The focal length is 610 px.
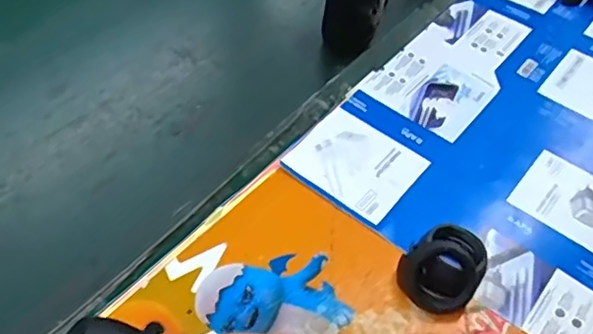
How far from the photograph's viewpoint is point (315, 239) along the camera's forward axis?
0.573m

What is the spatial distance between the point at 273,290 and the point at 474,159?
0.853 feet

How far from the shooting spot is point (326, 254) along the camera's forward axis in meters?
0.557

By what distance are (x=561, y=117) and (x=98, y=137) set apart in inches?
20.07

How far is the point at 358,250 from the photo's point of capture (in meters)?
0.562

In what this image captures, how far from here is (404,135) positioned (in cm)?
65.0

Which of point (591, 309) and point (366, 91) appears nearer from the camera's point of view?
point (591, 309)

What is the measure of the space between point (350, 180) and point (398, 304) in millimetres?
138

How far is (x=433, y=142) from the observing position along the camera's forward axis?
2.121 feet

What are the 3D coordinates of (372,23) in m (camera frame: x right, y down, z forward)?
(0.091, -0.173, 0.730)

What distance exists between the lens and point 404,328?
0.516m

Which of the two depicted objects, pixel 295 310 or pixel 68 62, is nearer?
pixel 295 310

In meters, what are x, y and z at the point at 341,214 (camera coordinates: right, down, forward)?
(0.043, 0.046, 0.584)

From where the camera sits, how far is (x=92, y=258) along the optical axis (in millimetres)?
566

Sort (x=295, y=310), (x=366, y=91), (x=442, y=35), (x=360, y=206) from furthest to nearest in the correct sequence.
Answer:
1. (x=442, y=35)
2. (x=366, y=91)
3. (x=360, y=206)
4. (x=295, y=310)

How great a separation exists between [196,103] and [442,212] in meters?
0.296

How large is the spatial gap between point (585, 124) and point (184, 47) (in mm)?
480

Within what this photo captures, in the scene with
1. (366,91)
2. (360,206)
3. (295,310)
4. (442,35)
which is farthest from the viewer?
(442,35)

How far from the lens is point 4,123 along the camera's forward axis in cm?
66.2

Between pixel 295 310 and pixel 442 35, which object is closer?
pixel 295 310

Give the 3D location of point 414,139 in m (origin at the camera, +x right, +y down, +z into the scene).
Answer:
(0.126, -0.030, 0.647)

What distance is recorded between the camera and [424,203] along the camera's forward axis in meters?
0.595

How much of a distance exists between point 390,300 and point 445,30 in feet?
1.261
